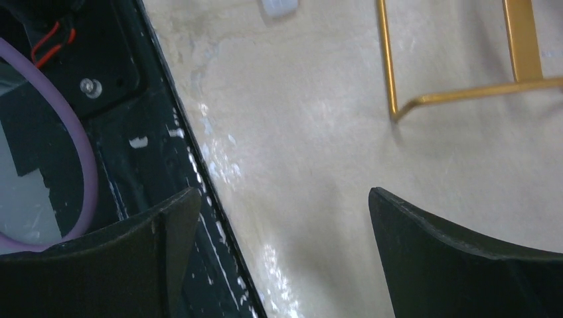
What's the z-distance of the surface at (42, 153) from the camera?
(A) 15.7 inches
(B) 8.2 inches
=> B
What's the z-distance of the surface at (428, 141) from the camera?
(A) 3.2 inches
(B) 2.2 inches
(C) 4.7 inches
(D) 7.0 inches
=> D
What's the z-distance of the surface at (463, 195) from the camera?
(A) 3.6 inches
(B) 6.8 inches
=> B
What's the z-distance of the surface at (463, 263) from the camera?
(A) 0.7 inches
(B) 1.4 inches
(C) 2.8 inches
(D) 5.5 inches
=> C
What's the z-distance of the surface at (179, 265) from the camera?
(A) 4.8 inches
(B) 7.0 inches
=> A
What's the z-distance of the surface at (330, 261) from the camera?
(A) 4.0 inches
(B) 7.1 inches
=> B
